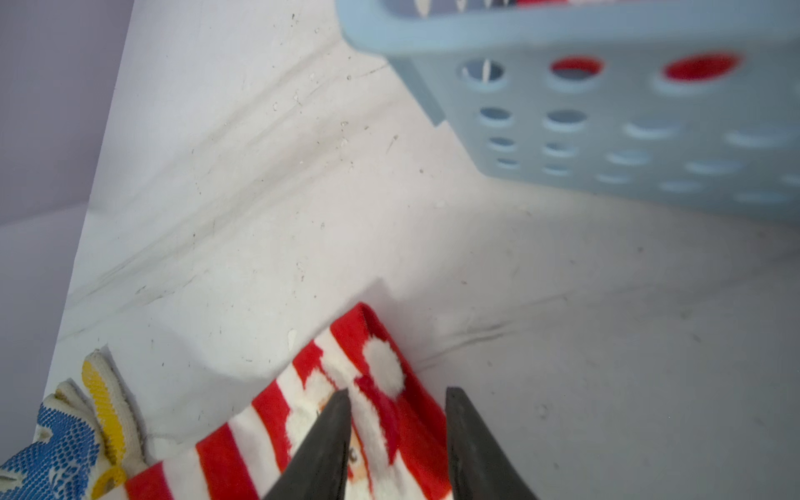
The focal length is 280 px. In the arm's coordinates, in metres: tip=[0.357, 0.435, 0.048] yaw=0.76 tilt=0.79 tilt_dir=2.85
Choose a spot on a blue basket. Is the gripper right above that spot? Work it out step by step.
Blue basket: at (640, 99)
Going straight down, the gripper lands at: (423, 386)
Gap right in the picture ≈ 0.066 m
Gap up in the picture ≈ 0.066 m
Picture right, in the arm's axes = (cos(yaw), sin(yaw)) = (cos(0.76), sin(0.76)) = (0.725, 0.689)
Picture up, in the arm's axes = (-sin(yaw), cos(yaw)) = (-0.689, 0.725)
Move = gap right × picture right + gap up × picture up = 0.066 × (0.725, 0.689) + 0.066 × (-0.689, 0.725) = (0.002, 0.093) m
Goal = tip + move = (0.357, 0.435) + (0.002, 0.093) = (0.359, 0.528) m
Distance to move = √(0.002² + 0.093²) = 0.093 m
Lined up (within 0.02 m)? 0.093 ≥ 0.02, so no
